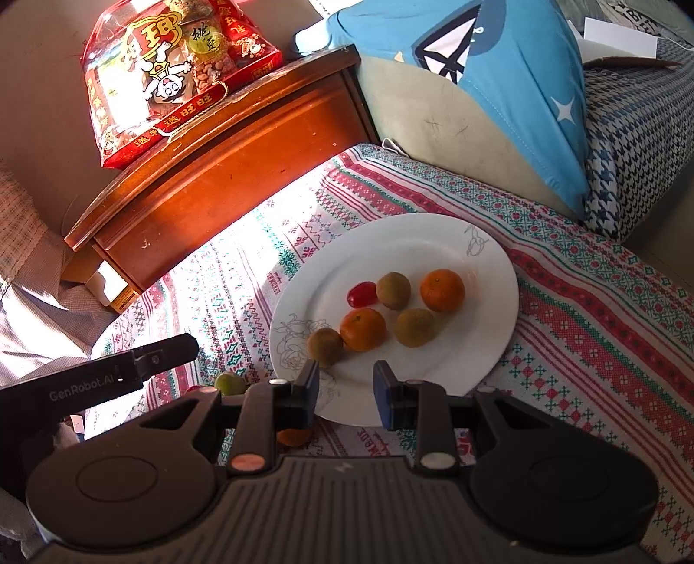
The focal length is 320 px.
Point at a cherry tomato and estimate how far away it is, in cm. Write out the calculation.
Position in the image: (362, 296)
Edge pixels: (346, 297), (375, 292)
Apparent size = √((375 - 346)² + (297 - 292)²) = 29 px
True size ≈ 2.3 cm
Distance from the camera = focal length × true size / apparent size = 320 × 2.3 / 29 = 25.4 cm
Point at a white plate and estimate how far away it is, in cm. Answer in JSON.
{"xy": [413, 245], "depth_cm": 28.5}
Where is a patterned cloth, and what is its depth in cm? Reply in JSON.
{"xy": [601, 349], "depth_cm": 15.8}
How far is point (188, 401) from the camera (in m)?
0.08
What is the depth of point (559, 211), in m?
0.24
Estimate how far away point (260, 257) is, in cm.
37.2
